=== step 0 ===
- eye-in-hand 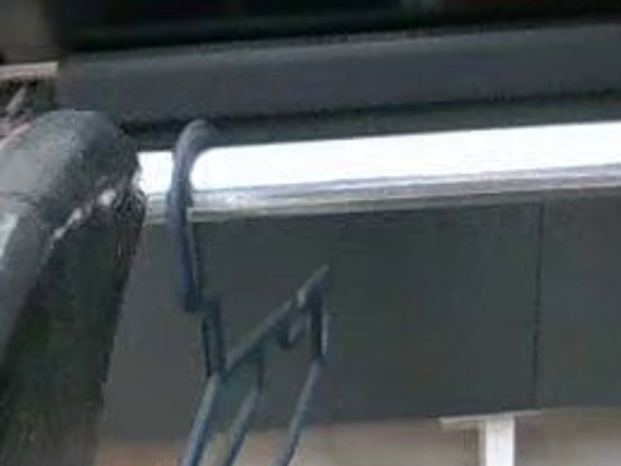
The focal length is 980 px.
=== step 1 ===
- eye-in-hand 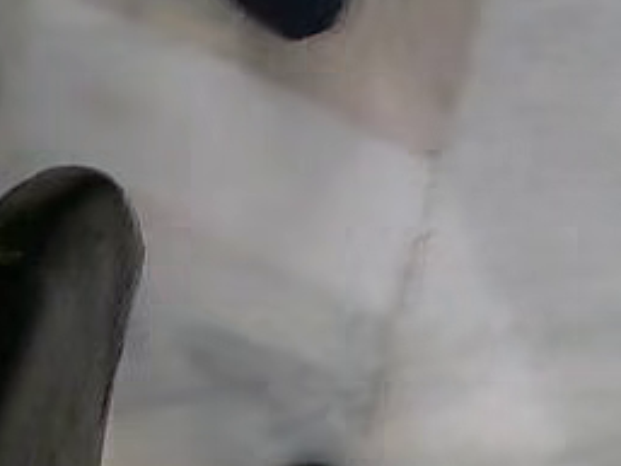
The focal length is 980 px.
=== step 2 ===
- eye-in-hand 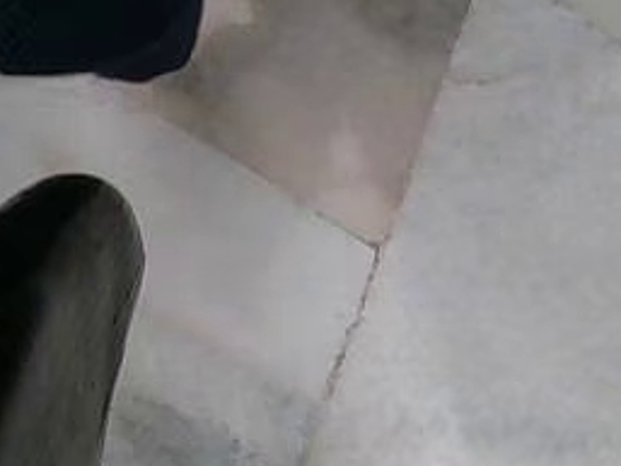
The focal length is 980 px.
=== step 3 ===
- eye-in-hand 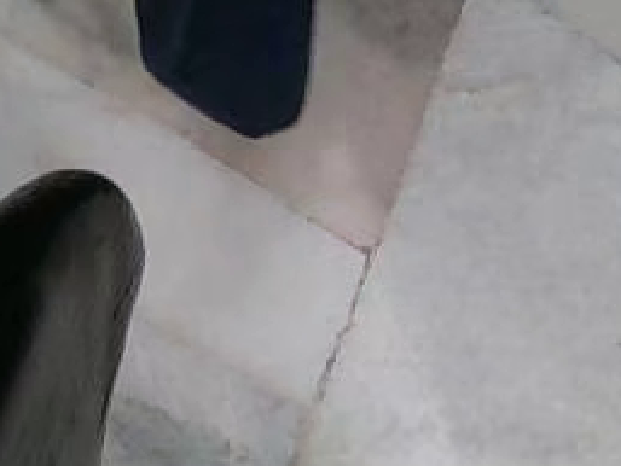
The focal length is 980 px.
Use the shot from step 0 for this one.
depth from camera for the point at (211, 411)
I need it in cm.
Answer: 33.6 cm
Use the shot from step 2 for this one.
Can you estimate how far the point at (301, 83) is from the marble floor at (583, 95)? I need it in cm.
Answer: 20.3 cm
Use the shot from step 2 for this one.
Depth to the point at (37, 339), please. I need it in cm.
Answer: 7.1 cm
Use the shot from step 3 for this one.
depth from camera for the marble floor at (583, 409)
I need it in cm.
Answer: 67.3 cm
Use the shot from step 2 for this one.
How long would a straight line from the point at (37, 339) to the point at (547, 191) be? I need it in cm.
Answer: 64.2 cm
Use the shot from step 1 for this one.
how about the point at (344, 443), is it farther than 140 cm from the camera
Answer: no
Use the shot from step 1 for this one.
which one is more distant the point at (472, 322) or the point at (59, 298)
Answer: the point at (472, 322)
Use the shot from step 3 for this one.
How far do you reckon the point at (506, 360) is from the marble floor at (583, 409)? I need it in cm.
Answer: 6.1 cm
